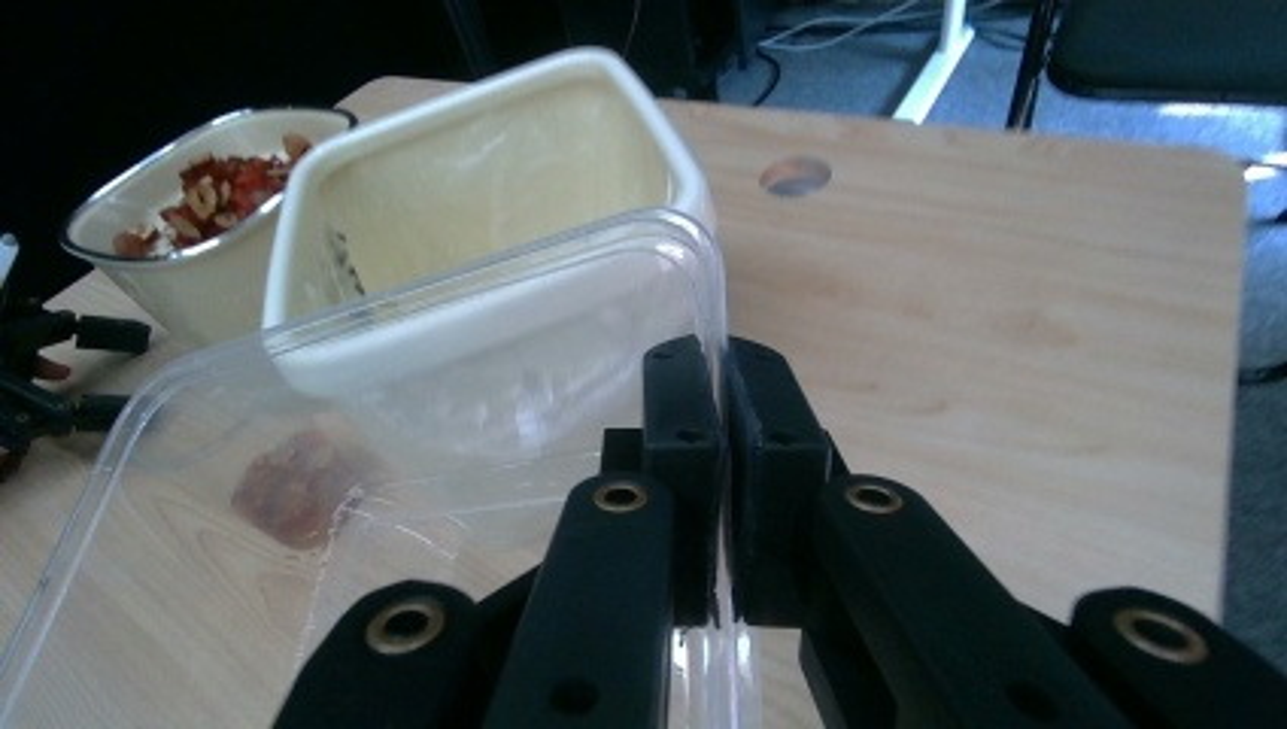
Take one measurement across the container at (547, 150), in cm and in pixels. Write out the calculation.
True span ~ 16.5 cm
Edges: (283, 217), (675, 134)
Span in the image = sqrt((675 - 283)**2 + (217 - 134)**2) = 401 px
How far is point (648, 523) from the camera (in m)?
0.068
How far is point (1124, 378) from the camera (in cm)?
30.1
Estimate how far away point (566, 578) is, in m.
0.060
